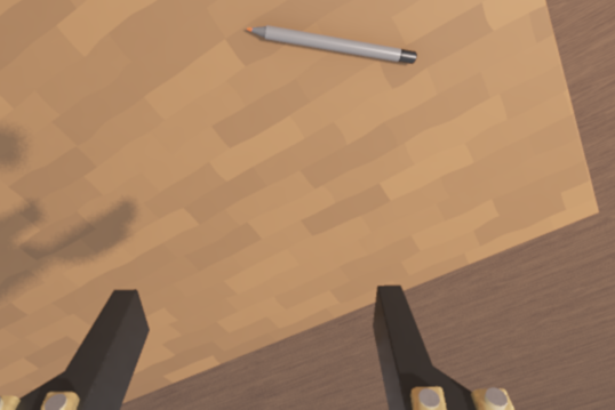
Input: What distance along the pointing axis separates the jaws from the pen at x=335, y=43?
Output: The along-axis distance from the fingertips to the pen at x=335, y=43 works out to 26.1 cm.
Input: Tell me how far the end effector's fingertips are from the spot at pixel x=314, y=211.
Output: The spot at pixel x=314, y=211 lies roughly 31.5 cm from the fingertips.
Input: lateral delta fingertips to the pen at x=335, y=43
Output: Compared with the fingertips, the pen at x=335, y=43 sits off to the side by 4.3 cm right.
